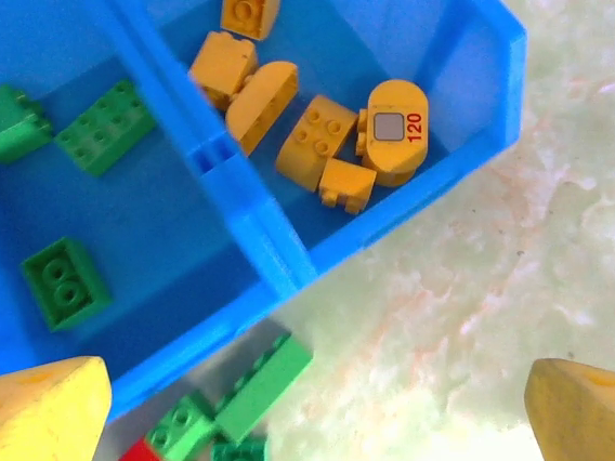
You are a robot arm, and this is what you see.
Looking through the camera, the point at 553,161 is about 30 centimeters away.
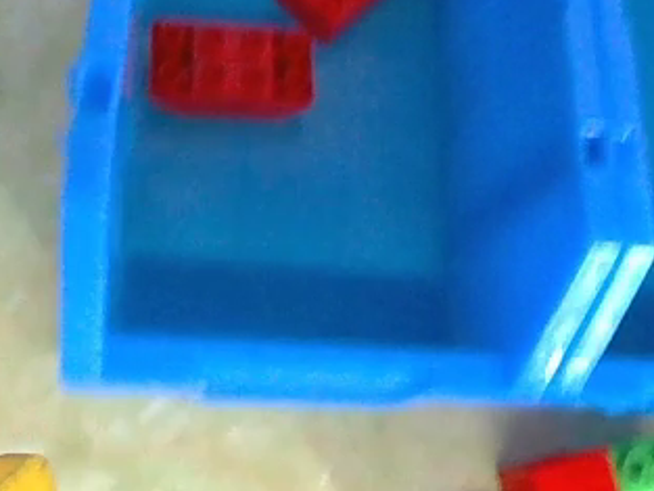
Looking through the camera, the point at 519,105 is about 28 centimeters away.
